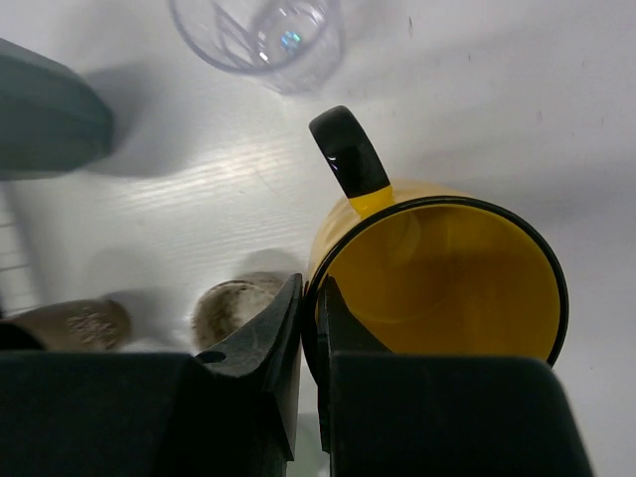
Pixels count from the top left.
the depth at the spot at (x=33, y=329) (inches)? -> 9.0 inches
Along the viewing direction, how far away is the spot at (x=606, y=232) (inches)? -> 10.1 inches
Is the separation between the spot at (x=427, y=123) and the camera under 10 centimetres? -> nope
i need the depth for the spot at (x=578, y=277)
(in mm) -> 262 millimetres
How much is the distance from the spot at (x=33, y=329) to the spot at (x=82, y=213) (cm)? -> 10.7 centimetres
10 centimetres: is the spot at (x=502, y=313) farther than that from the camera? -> yep
